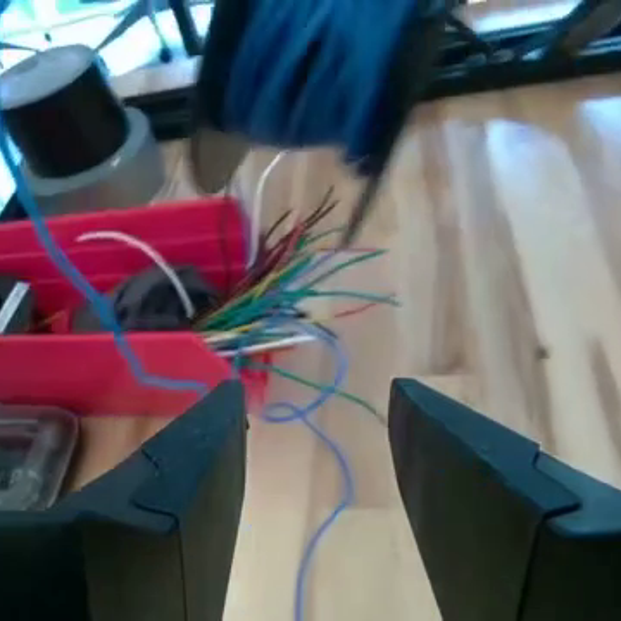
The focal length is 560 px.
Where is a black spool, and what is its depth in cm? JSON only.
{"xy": [66, 121], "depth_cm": 46.9}
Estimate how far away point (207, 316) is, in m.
0.331
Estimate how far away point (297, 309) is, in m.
0.316
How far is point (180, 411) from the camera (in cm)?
35.3
